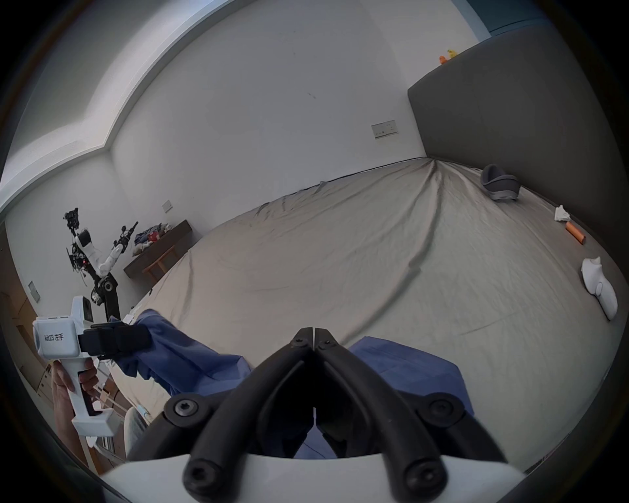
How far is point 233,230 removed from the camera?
3.811ft

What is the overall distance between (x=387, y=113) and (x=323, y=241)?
1.121 metres

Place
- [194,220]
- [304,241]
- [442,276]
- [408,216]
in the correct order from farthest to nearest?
[194,220], [304,241], [408,216], [442,276]

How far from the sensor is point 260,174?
4.421 feet

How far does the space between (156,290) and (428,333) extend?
4.272ft

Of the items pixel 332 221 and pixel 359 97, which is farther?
pixel 359 97

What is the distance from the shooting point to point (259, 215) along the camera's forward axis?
122.1cm

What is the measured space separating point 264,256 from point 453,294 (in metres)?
0.538

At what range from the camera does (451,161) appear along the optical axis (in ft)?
2.425

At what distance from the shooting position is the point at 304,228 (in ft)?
2.244

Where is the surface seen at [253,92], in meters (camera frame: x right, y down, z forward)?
(-0.447, -1.172, 0.992)

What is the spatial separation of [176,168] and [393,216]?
1.921 m

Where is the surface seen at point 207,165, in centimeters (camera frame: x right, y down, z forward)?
(-93.5, -75.6, 133.6)

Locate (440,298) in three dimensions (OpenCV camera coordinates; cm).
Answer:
(19.0, 7.1, 23.3)

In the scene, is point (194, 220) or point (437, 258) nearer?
point (437, 258)

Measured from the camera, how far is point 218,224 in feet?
5.396

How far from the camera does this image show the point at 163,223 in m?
1.732

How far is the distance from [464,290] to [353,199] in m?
0.601

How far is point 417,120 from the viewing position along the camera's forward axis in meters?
0.911

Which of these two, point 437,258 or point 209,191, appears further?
point 209,191

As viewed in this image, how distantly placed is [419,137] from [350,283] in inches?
50.48

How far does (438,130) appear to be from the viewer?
0.727 meters

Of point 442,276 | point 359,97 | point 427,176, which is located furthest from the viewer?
point 359,97
